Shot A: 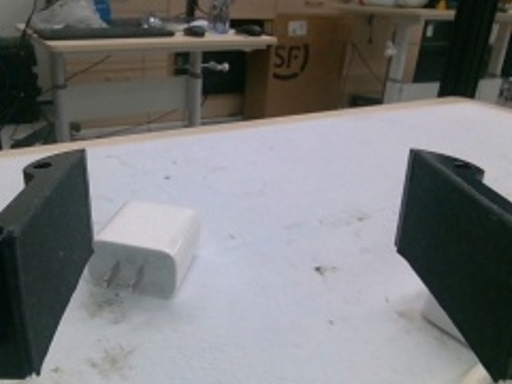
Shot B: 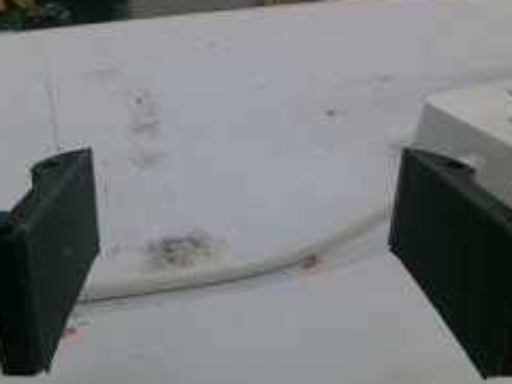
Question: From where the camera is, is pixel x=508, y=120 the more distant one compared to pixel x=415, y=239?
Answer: Yes

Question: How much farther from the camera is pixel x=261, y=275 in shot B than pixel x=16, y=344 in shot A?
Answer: 5 inches

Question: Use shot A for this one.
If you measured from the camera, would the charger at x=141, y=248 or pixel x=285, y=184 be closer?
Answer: The charger at x=141, y=248

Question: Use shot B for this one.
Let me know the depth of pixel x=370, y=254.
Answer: ~8 inches

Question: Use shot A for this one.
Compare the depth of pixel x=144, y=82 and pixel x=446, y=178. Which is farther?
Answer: Pixel x=144, y=82

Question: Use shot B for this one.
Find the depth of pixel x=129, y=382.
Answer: ~6 inches

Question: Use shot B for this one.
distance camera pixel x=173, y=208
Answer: ~9 inches

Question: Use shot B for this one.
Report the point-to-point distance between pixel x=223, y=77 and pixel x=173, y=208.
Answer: ~6 inches

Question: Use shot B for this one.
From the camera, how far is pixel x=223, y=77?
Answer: ~14 inches

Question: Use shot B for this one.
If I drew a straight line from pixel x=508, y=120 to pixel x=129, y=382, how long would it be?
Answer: ~8 inches

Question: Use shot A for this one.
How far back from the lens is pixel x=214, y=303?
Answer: ~9 inches

